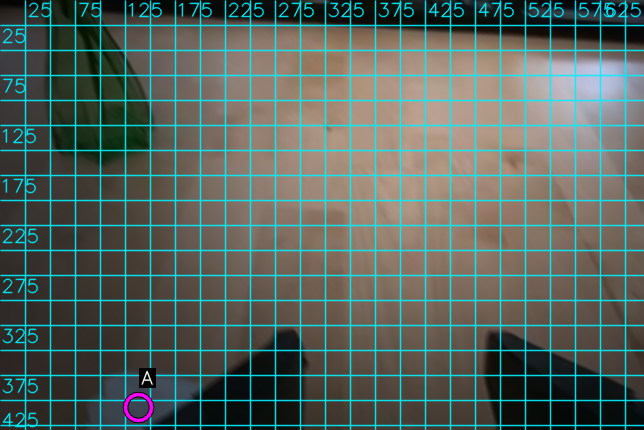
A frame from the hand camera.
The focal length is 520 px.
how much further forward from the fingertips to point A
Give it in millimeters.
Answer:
38 millimetres
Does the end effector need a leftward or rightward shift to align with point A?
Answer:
left
